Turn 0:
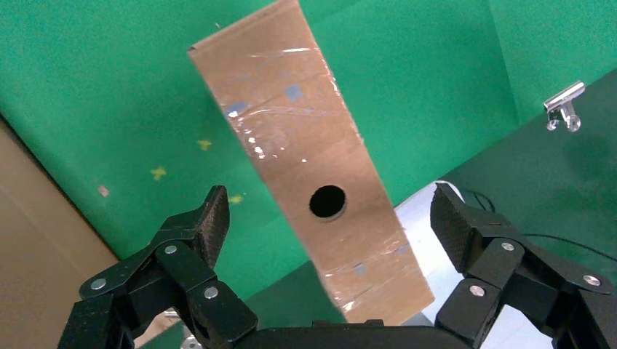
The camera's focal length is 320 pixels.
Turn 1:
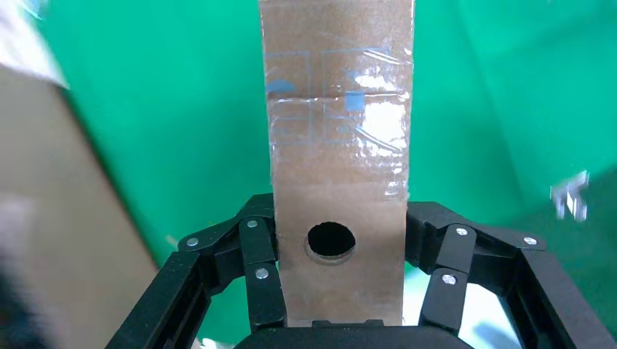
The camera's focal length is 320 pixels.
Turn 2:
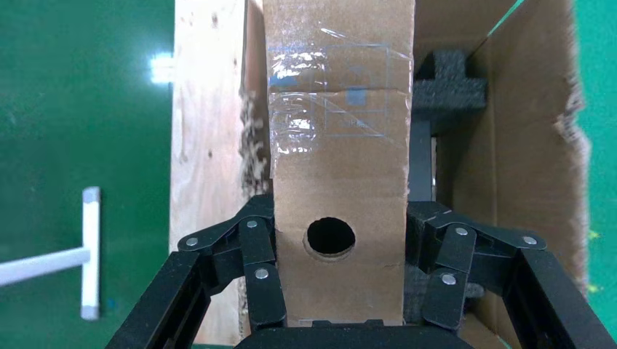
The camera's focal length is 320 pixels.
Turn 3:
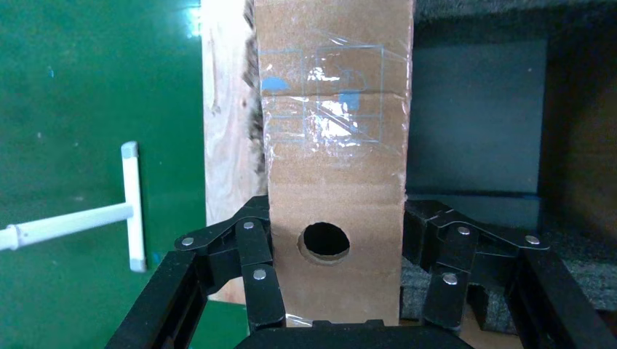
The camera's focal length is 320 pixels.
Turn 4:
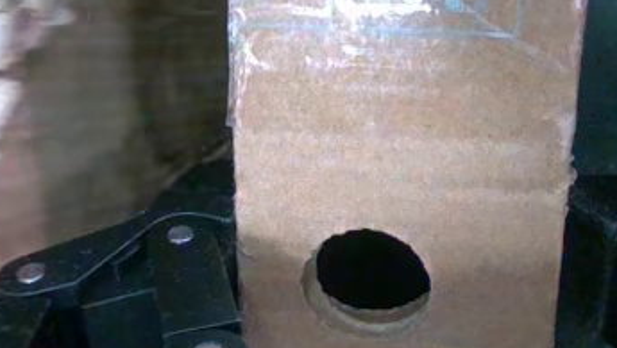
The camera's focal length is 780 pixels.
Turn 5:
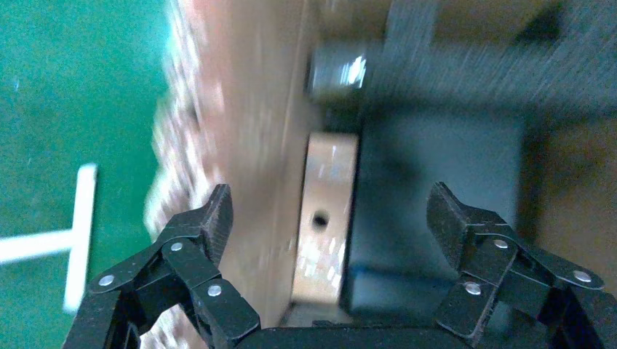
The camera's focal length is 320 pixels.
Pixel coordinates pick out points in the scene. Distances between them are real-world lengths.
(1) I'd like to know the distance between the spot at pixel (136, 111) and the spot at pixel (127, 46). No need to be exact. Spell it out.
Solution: eight centimetres
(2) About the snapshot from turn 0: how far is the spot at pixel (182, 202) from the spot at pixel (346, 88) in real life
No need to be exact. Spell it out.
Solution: twenty-four centimetres
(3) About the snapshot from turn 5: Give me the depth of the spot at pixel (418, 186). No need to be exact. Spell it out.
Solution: thirty-six centimetres
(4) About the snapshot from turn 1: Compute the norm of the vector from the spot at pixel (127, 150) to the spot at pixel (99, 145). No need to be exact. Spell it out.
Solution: four centimetres
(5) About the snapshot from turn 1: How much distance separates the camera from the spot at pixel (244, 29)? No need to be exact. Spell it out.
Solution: forty-three centimetres
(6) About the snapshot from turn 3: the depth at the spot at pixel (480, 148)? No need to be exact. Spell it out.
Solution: thirty-three centimetres
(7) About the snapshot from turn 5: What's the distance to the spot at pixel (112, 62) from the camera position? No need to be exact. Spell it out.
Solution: thirty-nine centimetres
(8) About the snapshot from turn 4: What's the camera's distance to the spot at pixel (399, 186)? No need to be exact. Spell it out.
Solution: twelve centimetres
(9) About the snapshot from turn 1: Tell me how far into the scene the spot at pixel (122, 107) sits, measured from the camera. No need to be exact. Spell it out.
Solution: forty-one centimetres
